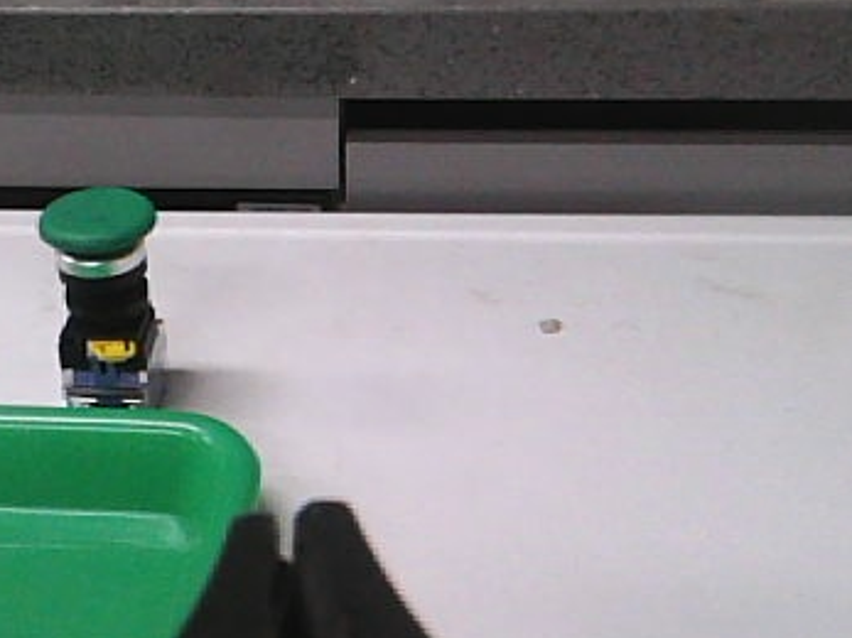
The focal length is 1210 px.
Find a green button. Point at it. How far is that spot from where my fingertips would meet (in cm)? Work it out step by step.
Where the fingertips would meet: pixel (310, 602), depth ≈ 11.7 cm
Green button: pixel (94, 224), depth ≈ 38.7 cm
Forward = object depth − fingertip depth = 38.7 − 11.7 = 27.0 cm
Right of the fingertips ≈ -6.2 cm
Down from the fingertips ≈ -4.7 cm
Total distance = √(forward² + right² + down²) = √(27.0² + (-6.2)² + (-4.7)²) = 28.1 cm
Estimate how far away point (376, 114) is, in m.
0.544
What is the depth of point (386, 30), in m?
0.498
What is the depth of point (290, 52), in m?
0.508
